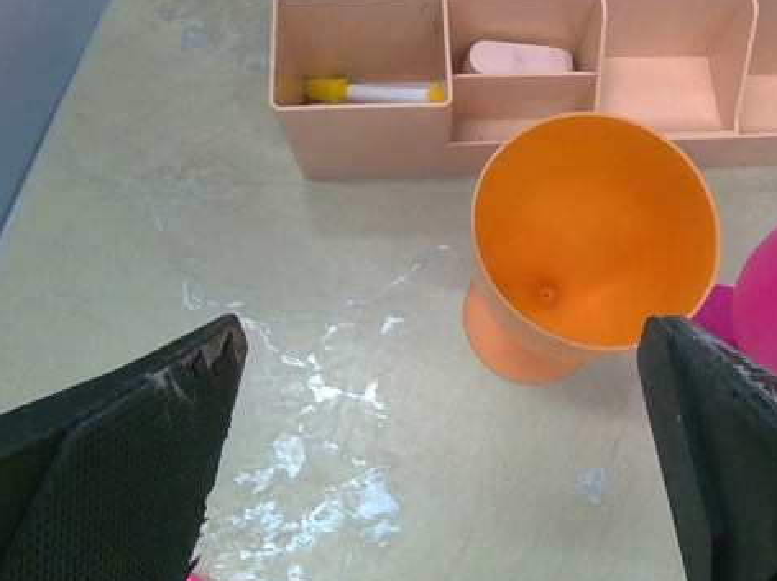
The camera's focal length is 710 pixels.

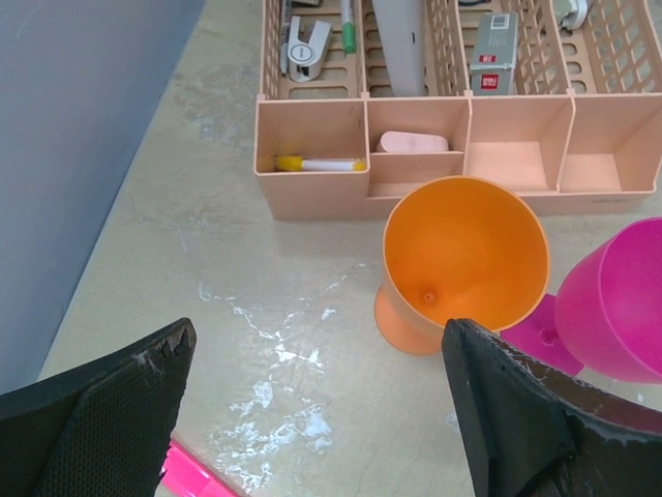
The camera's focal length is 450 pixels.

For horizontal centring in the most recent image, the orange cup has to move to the left.
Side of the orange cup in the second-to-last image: right.
